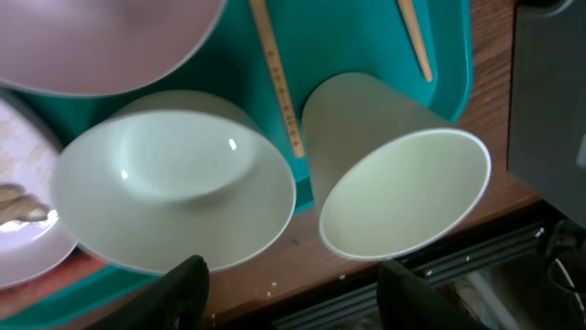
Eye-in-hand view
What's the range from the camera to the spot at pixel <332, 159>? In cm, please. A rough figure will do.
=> I'd estimate 12cm.
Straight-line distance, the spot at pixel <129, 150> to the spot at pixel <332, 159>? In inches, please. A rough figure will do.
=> Somewhere around 5in.
